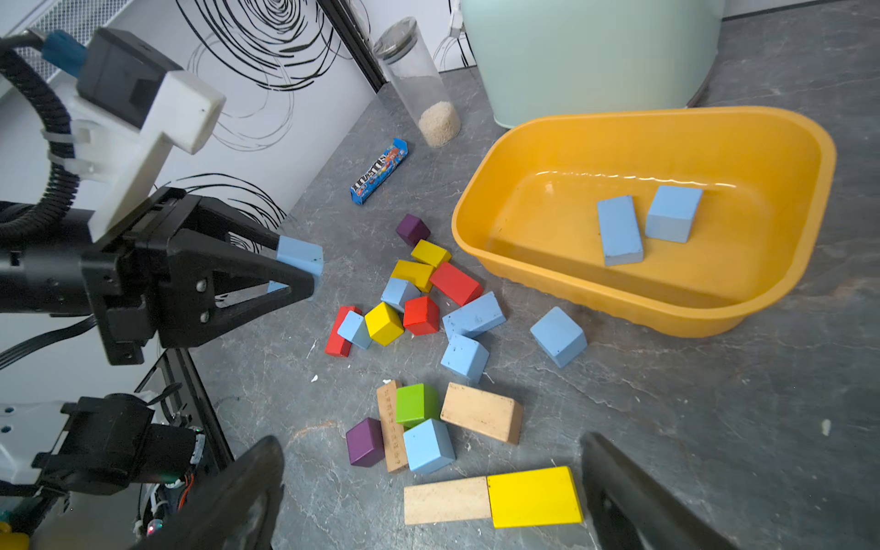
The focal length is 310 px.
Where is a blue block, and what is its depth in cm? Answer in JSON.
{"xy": [557, 333], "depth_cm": 24.7}
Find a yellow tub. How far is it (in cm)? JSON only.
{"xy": [756, 155], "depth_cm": 23.1}
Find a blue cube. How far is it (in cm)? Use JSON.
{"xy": [426, 440], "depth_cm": 25.7}
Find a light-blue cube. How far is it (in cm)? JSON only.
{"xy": [676, 201], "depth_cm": 24.6}
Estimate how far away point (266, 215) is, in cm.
71.4
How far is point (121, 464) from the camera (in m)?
0.345
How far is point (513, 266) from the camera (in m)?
0.255
